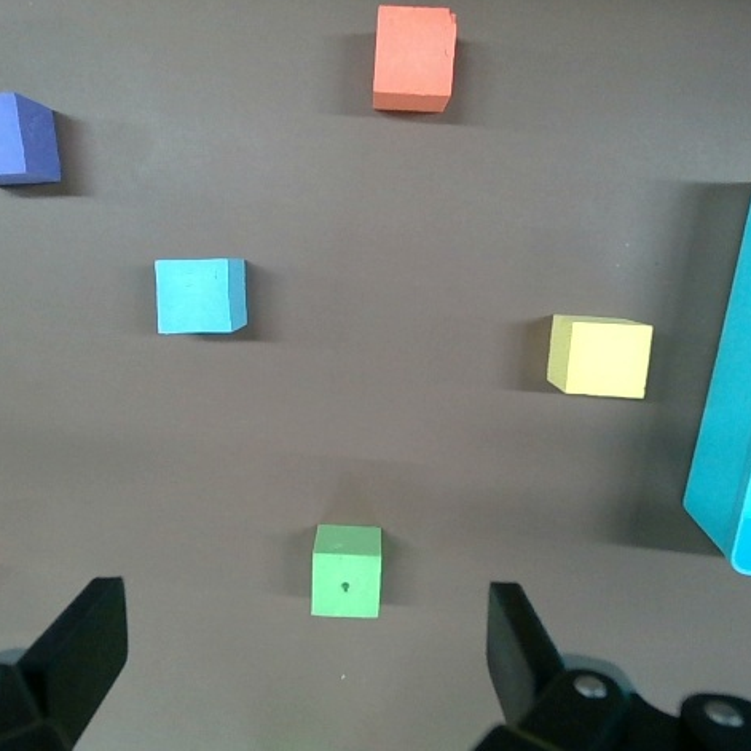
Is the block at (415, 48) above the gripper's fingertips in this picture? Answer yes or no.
Yes.
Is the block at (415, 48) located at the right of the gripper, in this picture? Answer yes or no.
Yes.
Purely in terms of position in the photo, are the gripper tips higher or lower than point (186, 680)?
Higher.
